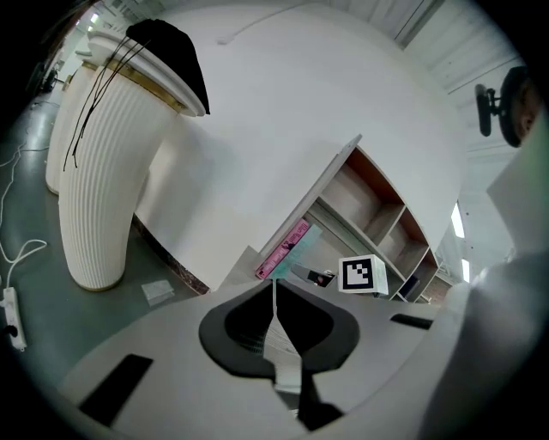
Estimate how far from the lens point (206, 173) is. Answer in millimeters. 534 mm
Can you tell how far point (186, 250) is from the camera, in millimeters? 586 mm
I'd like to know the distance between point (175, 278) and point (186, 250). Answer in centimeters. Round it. 20 cm
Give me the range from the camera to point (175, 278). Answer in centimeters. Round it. 59 cm
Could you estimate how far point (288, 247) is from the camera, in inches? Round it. 15 in
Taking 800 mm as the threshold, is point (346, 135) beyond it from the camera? no
